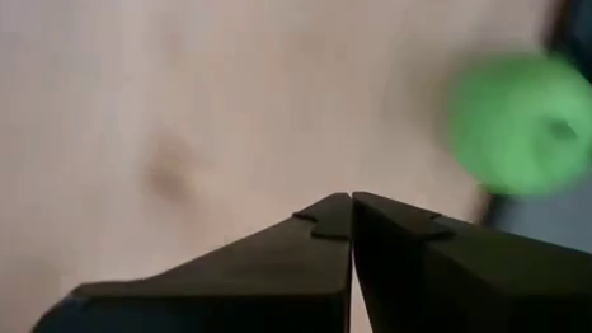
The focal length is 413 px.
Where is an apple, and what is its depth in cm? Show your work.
Position in the image: (529, 122)
Edge pixels: (529, 53), (529, 196)
Size in the image = 196 - 53 = 143 px
Physical size ≈ 8.7 cm
Depth = focal length · physical size / size in the image = 413 · 8.7 / 143 = 25.1 cm
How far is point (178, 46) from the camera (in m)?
0.244
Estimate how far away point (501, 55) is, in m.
0.273
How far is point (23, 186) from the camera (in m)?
0.259
